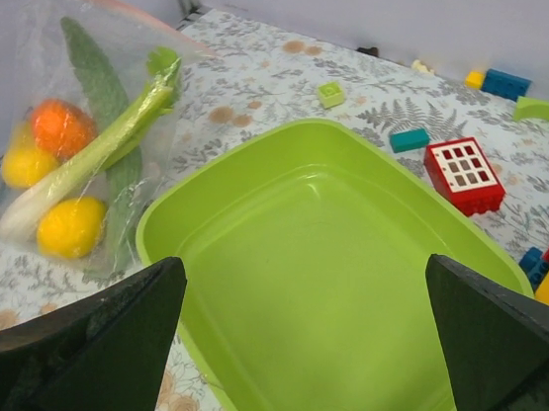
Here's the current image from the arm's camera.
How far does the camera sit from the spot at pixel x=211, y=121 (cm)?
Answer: 67.9
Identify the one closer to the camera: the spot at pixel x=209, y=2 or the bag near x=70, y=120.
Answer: bag near x=70, y=120
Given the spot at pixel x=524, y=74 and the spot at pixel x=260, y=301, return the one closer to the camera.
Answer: spot at pixel x=260, y=301
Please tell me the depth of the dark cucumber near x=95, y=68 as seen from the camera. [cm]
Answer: 52.6
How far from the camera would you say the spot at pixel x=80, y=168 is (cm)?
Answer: 51.8
